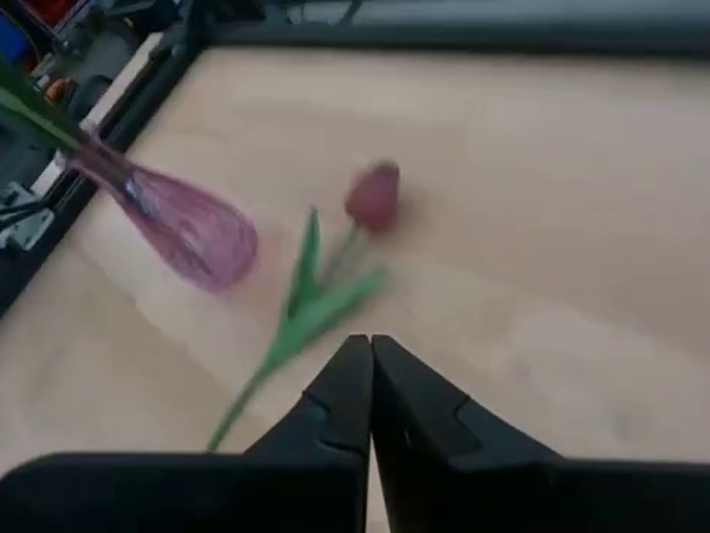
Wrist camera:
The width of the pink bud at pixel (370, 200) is 3.1 cm.
